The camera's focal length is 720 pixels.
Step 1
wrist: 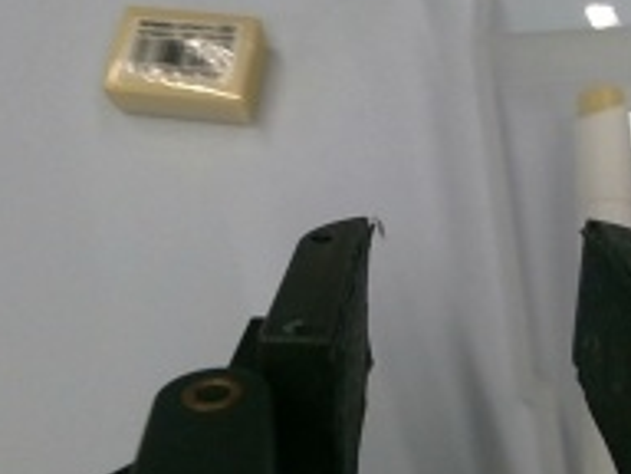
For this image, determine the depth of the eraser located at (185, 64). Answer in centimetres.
16.5 centimetres.
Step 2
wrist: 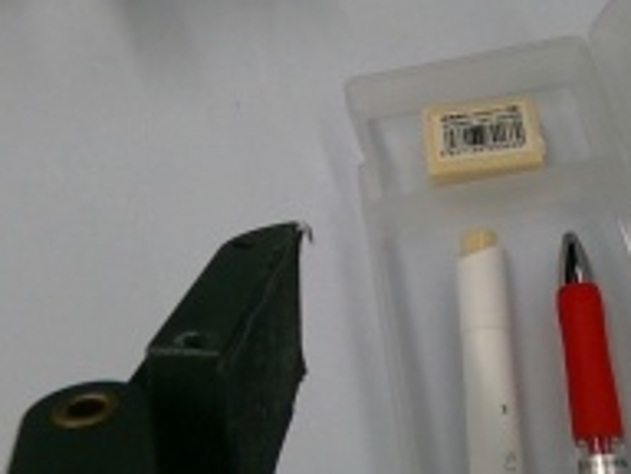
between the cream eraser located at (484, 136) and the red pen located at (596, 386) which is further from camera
The cream eraser.
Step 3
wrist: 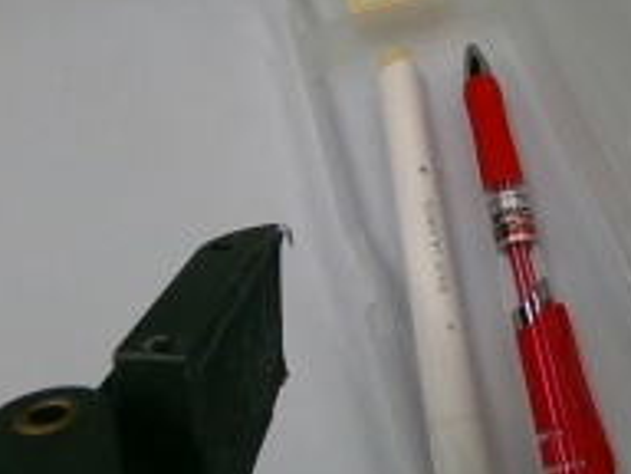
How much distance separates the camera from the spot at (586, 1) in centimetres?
19.2 centimetres.
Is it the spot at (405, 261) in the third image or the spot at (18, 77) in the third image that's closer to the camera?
The spot at (405, 261) in the third image.
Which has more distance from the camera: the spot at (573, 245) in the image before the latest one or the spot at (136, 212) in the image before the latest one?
The spot at (136, 212) in the image before the latest one.
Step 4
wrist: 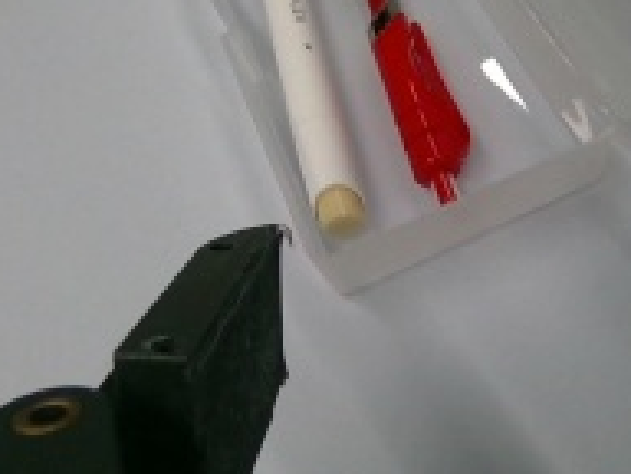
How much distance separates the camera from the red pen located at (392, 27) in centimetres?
18.4 centimetres.
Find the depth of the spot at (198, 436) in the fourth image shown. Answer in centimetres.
7.2 centimetres.
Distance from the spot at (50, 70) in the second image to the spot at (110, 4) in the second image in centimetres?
3.3 centimetres.
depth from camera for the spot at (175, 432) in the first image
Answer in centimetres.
6.5 centimetres.
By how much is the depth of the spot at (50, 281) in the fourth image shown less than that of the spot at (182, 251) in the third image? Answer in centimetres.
3.1 centimetres.
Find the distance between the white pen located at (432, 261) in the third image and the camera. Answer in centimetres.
19.0 centimetres.
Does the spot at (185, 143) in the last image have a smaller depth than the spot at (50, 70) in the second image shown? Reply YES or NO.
YES.
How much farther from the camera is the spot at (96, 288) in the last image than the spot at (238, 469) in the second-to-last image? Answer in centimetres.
10.3 centimetres.
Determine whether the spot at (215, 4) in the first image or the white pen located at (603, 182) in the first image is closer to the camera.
The white pen located at (603, 182) in the first image.
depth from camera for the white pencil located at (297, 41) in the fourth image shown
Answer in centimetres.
19.3 centimetres.
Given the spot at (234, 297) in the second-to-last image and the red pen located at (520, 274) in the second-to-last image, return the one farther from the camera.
The red pen located at (520, 274) in the second-to-last image.
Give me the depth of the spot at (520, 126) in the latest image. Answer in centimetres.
17.3 centimetres.
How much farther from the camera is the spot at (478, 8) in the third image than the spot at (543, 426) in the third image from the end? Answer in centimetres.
6.6 centimetres.
